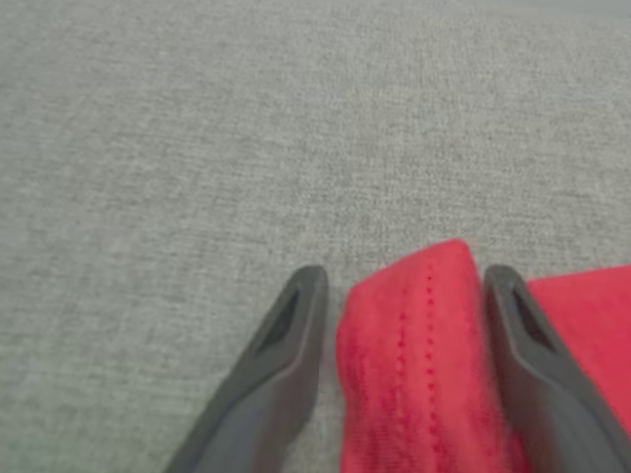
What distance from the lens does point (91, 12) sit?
0.169m

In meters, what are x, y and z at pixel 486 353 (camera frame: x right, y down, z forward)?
(0.030, 0.021, 0.088)

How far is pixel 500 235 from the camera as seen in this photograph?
110 mm

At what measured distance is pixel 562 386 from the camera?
0.233 ft

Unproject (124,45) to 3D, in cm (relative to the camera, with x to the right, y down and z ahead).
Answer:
(-5.2, -5.3, 15.7)

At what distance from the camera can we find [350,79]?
0.147 metres

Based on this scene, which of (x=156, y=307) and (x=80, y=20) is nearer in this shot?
(x=156, y=307)

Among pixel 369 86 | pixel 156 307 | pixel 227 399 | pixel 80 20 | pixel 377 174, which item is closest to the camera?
pixel 227 399

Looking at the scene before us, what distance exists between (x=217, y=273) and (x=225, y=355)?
1.8 centimetres

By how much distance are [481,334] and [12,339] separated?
0.082 metres

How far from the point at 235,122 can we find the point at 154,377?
67 millimetres

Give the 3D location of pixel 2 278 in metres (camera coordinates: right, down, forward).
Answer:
(-0.057, 0.008, 0.107)

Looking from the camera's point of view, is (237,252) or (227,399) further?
(237,252)

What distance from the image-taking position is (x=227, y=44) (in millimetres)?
159

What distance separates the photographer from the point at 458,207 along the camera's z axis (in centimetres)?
11.5

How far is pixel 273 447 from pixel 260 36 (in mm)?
125

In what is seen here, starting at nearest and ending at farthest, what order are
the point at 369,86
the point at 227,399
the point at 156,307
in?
1. the point at 227,399
2. the point at 156,307
3. the point at 369,86

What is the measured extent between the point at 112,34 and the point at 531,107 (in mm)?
122

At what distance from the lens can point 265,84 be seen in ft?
0.477

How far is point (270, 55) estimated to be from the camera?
0.507 ft

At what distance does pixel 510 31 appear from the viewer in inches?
6.66

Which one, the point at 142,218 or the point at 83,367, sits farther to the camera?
the point at 142,218

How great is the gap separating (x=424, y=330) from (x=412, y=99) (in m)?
0.076
